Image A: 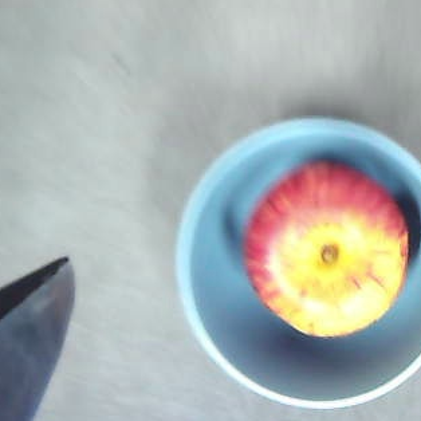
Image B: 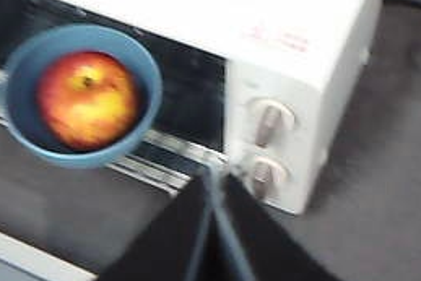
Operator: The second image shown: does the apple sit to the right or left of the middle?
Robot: Left
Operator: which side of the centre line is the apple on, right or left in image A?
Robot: Right
